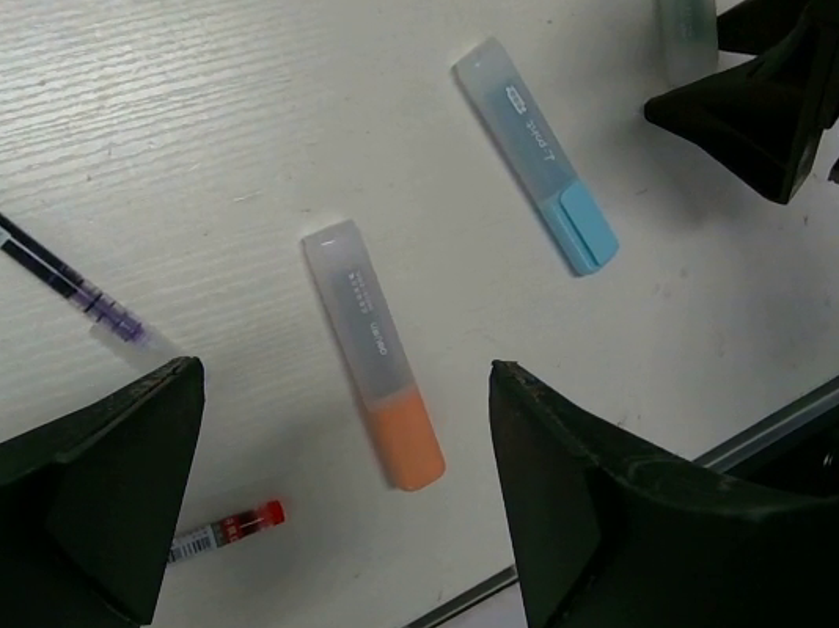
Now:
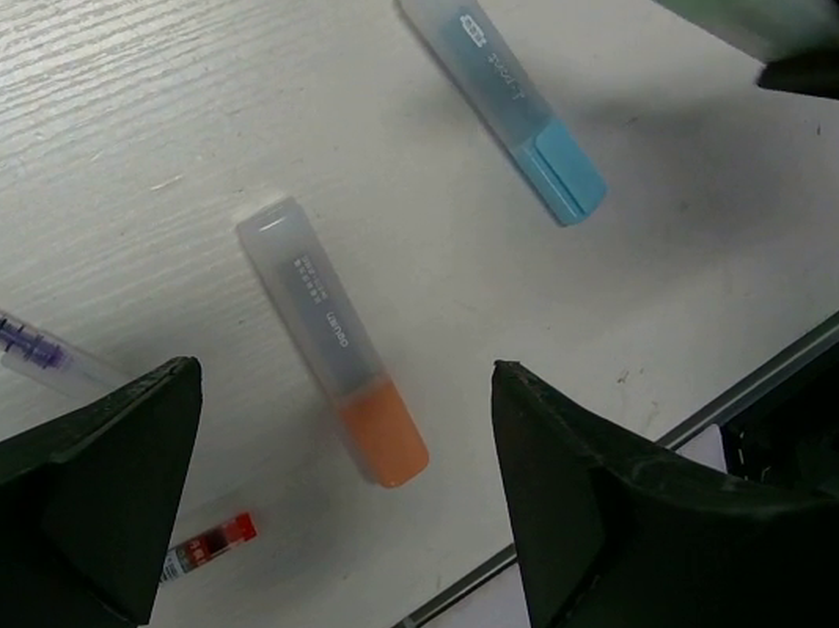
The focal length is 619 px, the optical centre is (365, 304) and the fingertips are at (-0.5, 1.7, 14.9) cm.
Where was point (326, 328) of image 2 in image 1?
[368, 337]
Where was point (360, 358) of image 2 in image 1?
[394, 368]
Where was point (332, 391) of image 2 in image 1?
[366, 395]
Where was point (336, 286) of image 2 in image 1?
[381, 301]
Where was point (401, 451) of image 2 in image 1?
[421, 458]
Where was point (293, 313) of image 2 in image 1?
[341, 320]
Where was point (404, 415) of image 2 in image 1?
[427, 425]
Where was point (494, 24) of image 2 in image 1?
[533, 96]
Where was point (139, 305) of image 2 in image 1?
[211, 297]
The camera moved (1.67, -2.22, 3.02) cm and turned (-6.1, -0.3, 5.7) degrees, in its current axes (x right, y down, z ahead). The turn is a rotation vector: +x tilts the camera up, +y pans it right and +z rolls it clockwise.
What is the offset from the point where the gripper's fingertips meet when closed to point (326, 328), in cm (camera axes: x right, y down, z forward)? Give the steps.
In image 1: (368, 337)
Lens distortion: small
Corrected for the turn = (368, 337) rotated by (6.1, 0.3, -5.7) degrees = (371, 271)
Parallax in y = 271 − 328 = -57 px
Pixels from centre = 271 − 304 = -33 px
Depth = (focal length × move down − pixels from centre × move ahead) / parallax = (619 × (-2.22) − (-33) × 3.02) / (-57) = (-1374.18 − (-99.66)) / (-57) = -1274.52 / (-57) = 22.4 cm
Right of the camera = (x − centre x) × depth / focal length = (326 − 365) × 22.4 / 619 = -1.4 cm
Down from the camera = (y − centre y) × depth / focal length = (328 − 304) × 22.4 / 619 = 0.9 cm
From the fingertips = (right, down, depth) − fingertips = (-1.4, 0.9, 22.4) − (-0.5, 1.7, 14.9) = (-0.9, -0.8, 7.5) cm
Is that point where the fingertips would close? no
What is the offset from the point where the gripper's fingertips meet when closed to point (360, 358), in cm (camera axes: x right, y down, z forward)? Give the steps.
In image 1: (394, 368)
Lens distortion: small
Corrected for the turn = (394, 368) rotated by (6.1, 0.3, -5.7) degrees = (400, 299)
Parallax in y = 299 − 358 = -59 px
Pixels from centre = 299 − 304 = -5 px
Depth = (focal length × move down − pixels from centre × move ahead) / parallax = (619 × (-2.22) − (-5) × 3.02) / (-59) = (-1374.18 − (-15.1)) / (-59) = -1359.08 / (-59) = 23.0 cm
Right of the camera = (x − centre x) × depth / focal length = (360 − 365) × 23.0 / 619 = -0.2 cm
Down from the camera = (y − centre y) × depth / focal length = (358 − 304) × 23.0 / 619 = 2.0 cm
From the fingertips = (right, down, depth) − fingertips = (-0.2, 2.0, 23.0) − (-0.5, 1.7, 14.9) = (0.3, 0.3, 8.1) cm
Is that point where the fingertips would close? no
